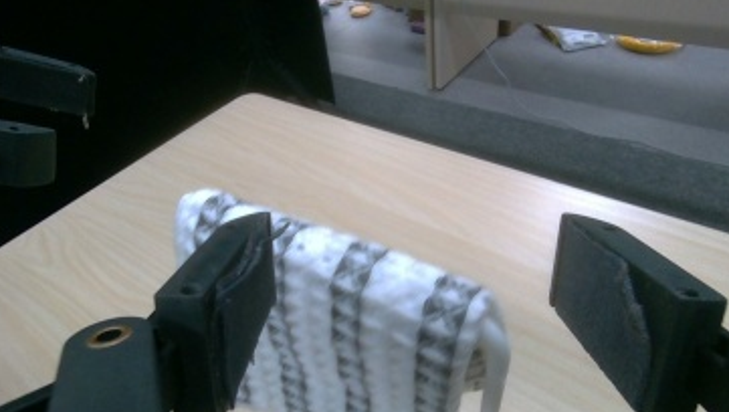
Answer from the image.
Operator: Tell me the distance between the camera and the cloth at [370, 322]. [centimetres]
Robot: approx. 15.3cm
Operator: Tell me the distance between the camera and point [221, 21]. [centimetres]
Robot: approx. 139.4cm
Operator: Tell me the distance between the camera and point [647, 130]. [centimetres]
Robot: approx. 145.5cm
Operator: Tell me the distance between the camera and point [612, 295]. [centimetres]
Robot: approx. 7.9cm
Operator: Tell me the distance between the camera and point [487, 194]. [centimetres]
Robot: approx. 45.3cm
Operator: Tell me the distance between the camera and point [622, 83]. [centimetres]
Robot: approx. 166.8cm
